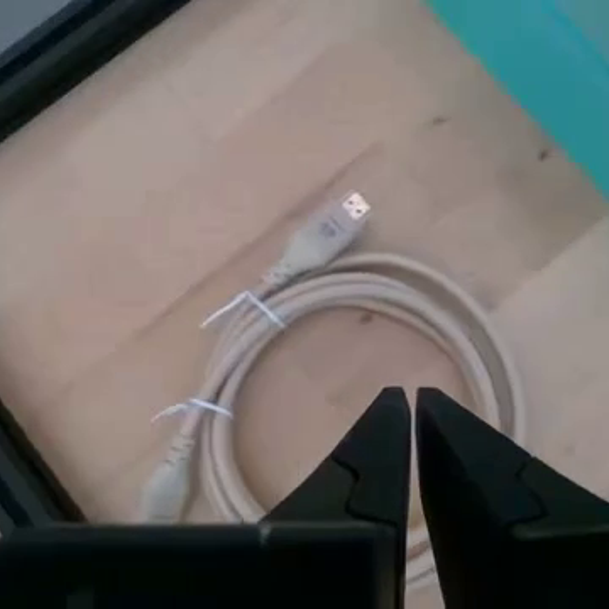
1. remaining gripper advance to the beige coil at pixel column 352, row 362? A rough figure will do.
The beige coil at pixel column 352, row 362: 122 mm.
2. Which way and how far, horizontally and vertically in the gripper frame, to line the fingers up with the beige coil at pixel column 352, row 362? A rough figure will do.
The gripper should go 12 mm left and 48 mm down.
